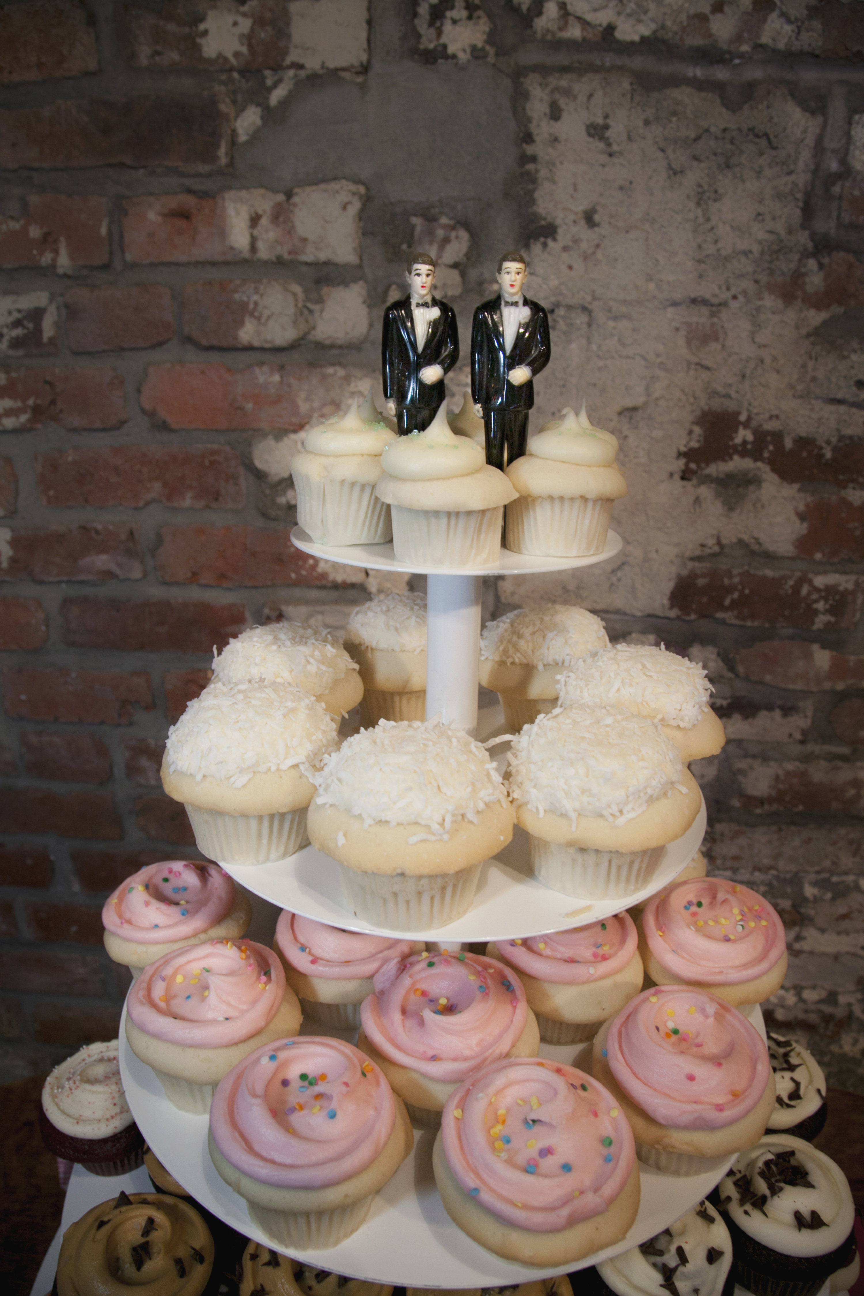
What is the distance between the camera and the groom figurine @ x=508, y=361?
0.576 m
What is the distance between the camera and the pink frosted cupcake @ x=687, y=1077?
0.557 m
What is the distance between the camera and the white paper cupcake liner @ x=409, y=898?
0.545 m
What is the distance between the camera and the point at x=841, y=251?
0.744 m
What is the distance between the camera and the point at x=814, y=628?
0.820 m
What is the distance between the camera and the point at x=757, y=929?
0.654 m
